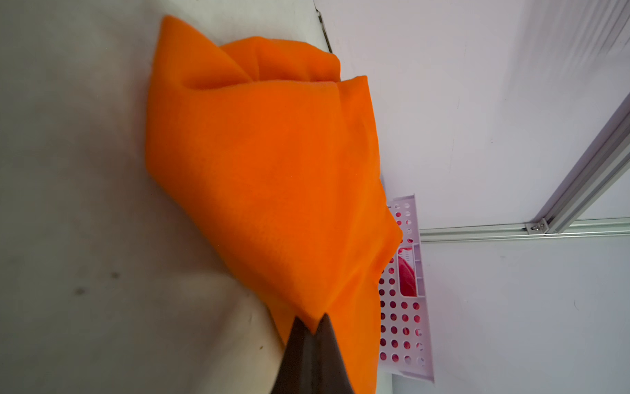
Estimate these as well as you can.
Looking at this photo, what's the depth of pixel (128, 336)?
(A) 6 cm
(B) 11 cm
(A) 6 cm
between pixel (231, 383) and pixel (462, 211) which is further from camera
(A) pixel (231, 383)
(B) pixel (462, 211)
(B) pixel (462, 211)
does the camera sit more than 10 cm from pixel (133, 286)
(A) Yes
(B) No
(B) No
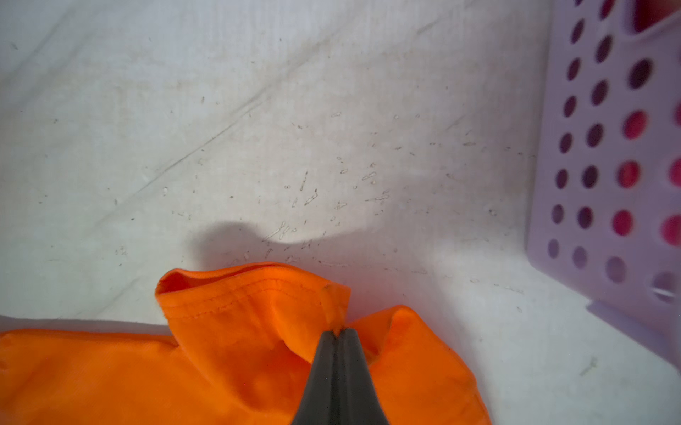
Looking at this photo, what's the depth of pixel (457, 60)?
(A) 6 cm
(B) 13 cm
(C) 1 cm
(D) 3 cm
(B) 13 cm
between pixel (369, 57) and pixel (164, 324) which is further from camera
(A) pixel (164, 324)
(B) pixel (369, 57)
(A) pixel (164, 324)
does the camera sit more than 30 cm from pixel (616, 337)
(A) Yes
(B) No
(B) No
